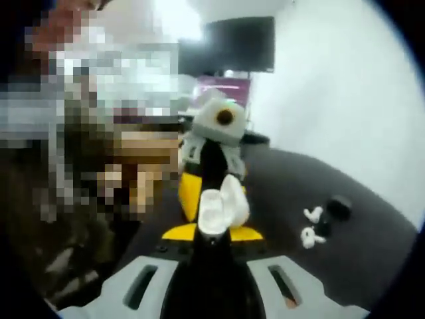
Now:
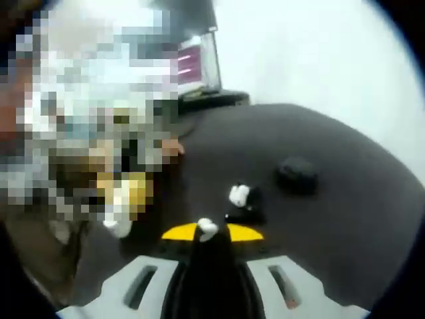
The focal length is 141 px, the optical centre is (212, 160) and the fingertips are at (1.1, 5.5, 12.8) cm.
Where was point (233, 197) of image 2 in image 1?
[309, 215]
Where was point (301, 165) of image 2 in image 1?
[345, 201]
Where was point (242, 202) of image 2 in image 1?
[318, 219]
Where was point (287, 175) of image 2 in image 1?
[338, 206]
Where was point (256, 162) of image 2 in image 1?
[310, 195]
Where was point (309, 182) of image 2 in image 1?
[348, 213]
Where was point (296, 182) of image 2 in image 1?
[342, 211]
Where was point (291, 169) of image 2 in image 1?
[340, 203]
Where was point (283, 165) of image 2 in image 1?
[334, 199]
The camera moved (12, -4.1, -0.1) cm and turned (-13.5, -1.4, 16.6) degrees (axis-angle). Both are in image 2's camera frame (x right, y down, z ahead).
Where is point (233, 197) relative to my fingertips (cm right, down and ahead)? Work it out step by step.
Same point in image 1: (309, 215)
Lens distortion: too large to triangulate
Depth ≈ 14.5 cm
Right of the camera = (x − centre x) × depth / focal length = (233 − 212) × 14.5 / 141 = 2.2 cm
Down from the camera = (y − centre y) × depth / focal length = (197 − 160) × 14.5 / 141 = 3.8 cm
From the fingertips = (right, down, depth) − fingertips = (2.2, 3.8, 14.5) − (1.1, 5.5, 12.8) = (1.1, -1.7, 1.7) cm
Between the fingers? no
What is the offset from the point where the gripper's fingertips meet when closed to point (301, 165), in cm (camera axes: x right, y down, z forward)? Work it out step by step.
Same point in image 1: (345, 201)
Lens distortion: too large to triangulate
Depth ≈ 15.0 cm
Right of the camera ≈ 11.0 cm
Down from the camera ≈ 0.6 cm
From the fingertips = (right, down, depth) − fingertips = (11.0, 0.6, 15.0) − (1.1, 5.5, 12.8) = (9.9, -4.9, 2.2) cm
Between the fingers? no
